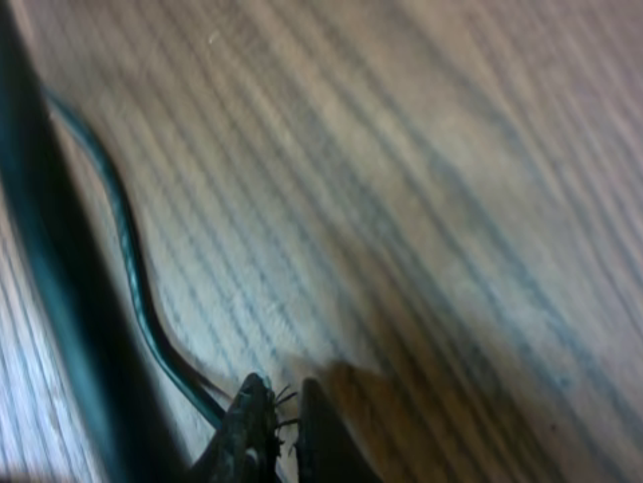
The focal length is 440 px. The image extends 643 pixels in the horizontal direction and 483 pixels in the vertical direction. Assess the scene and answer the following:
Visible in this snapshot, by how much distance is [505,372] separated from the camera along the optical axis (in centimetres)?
11.3

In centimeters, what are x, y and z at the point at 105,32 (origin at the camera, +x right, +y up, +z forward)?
(-7.0, 6.7, 13.4)

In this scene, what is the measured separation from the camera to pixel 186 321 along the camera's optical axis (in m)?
0.122

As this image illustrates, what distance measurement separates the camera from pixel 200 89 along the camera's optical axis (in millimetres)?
129

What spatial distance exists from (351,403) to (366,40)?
3.97 inches

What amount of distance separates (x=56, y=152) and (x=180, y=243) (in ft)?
0.166

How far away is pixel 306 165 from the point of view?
0.405 feet

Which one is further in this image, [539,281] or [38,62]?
[38,62]

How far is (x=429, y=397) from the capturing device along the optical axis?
114mm

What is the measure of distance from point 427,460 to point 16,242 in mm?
136

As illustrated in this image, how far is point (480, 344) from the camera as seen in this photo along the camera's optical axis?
0.375 ft

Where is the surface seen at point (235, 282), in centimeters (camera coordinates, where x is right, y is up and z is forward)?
(-2.5, -1.2, 12.2)

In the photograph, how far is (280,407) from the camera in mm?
116

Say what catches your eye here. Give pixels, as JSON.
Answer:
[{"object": "thin cord", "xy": [130, 269]}]

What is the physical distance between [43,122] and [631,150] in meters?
0.169

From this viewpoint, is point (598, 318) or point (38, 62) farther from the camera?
point (38, 62)

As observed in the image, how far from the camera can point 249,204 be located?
0.406 ft
